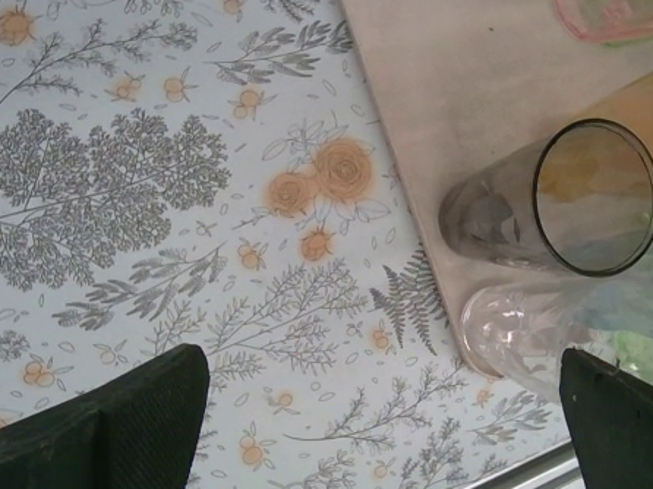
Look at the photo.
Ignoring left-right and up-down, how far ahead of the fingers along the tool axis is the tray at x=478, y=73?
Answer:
31.8 cm
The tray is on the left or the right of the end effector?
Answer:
right
